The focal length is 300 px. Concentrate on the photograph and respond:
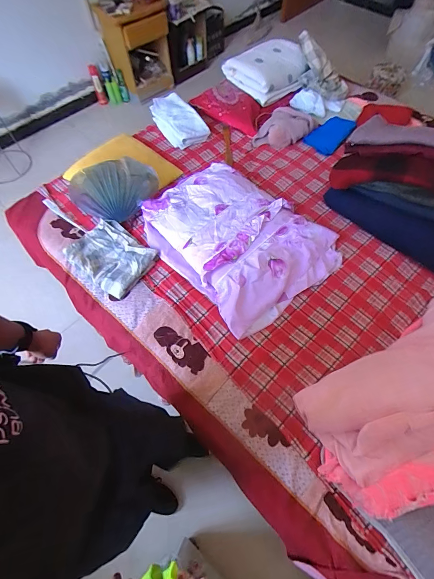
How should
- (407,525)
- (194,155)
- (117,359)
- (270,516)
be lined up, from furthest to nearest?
(194,155), (117,359), (270,516), (407,525)

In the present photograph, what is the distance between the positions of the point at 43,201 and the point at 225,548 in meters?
1.595

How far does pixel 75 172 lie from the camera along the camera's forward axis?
53.05 inches

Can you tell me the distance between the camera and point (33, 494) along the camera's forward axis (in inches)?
18.04

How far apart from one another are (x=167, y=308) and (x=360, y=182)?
0.889m

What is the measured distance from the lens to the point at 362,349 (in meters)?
1.024

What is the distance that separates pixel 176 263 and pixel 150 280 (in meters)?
0.114

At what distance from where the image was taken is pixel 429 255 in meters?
1.176

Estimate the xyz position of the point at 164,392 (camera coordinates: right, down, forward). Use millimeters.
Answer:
(-179, 351, 1036)

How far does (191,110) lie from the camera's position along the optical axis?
1.608m

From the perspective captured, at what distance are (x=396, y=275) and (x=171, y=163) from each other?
1125 millimetres

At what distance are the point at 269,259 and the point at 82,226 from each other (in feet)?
2.626

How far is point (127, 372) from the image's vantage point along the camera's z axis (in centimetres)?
135.3

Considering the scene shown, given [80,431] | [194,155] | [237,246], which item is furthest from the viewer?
[194,155]

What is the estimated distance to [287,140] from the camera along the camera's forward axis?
154.1 cm

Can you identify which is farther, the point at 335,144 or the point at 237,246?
the point at 335,144

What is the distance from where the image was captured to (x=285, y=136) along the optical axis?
5.087 ft

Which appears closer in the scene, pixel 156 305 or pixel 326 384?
pixel 326 384

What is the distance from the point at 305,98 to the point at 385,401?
5.599ft

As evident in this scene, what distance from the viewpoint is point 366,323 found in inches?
41.93

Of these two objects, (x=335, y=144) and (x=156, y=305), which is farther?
(x=335, y=144)

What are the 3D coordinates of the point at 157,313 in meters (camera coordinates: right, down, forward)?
(-0.210, 0.086, 1.082)

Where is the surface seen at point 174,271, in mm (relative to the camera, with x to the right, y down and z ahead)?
(-162, -67, 1161)
